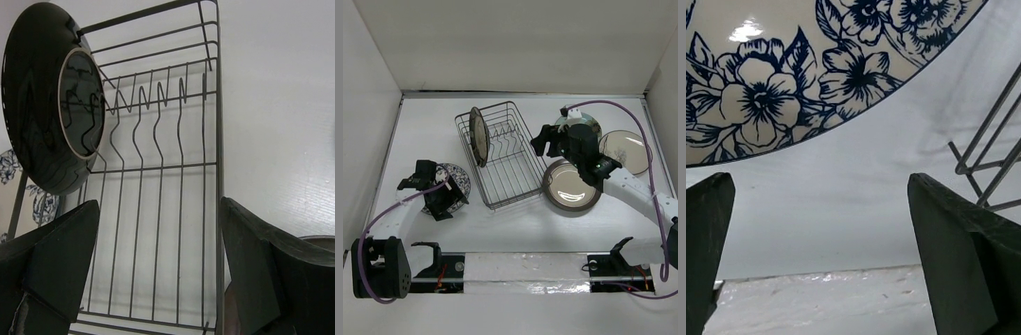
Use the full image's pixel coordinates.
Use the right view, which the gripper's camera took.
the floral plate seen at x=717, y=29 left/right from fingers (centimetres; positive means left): 3.2
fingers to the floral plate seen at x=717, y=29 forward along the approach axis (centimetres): 2.2
